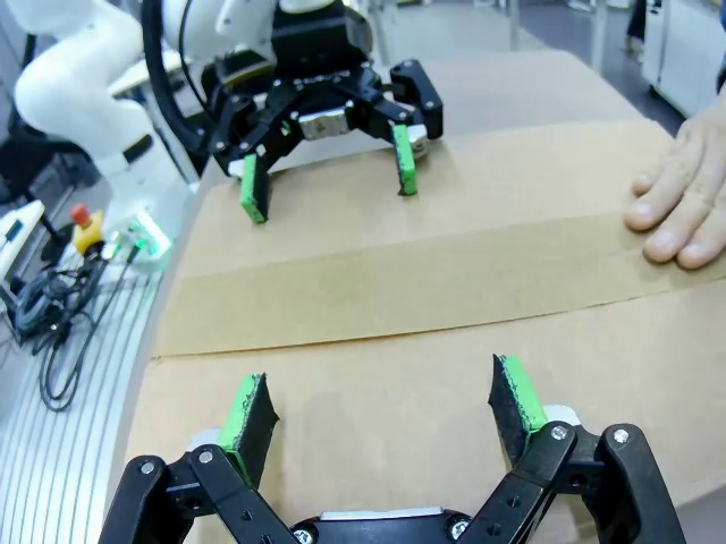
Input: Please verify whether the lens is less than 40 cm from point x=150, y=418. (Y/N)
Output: Y
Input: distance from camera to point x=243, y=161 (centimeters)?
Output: 25.0 cm
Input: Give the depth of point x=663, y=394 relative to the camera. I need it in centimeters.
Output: 12.1 cm
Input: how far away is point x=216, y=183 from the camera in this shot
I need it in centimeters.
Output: 49.3 cm
